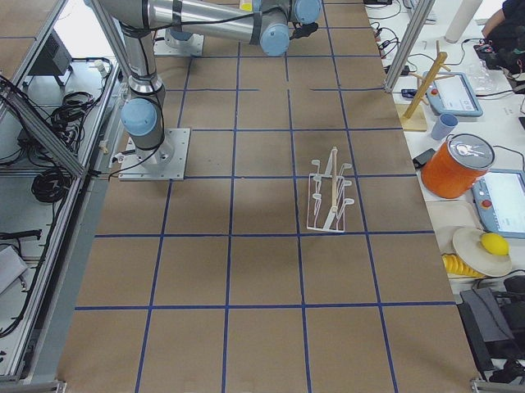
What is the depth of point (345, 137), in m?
1.271
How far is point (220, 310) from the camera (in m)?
0.938
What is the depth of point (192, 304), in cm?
95.1
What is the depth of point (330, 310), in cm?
93.5
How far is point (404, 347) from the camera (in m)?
0.886
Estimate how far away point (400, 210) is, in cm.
110.3
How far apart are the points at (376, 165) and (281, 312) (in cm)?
67.3
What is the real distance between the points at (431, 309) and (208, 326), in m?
0.686
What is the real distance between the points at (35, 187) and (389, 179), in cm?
202.3
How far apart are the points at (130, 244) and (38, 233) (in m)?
1.118
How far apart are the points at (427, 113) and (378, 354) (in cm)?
111.3
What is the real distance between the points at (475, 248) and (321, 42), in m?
1.195
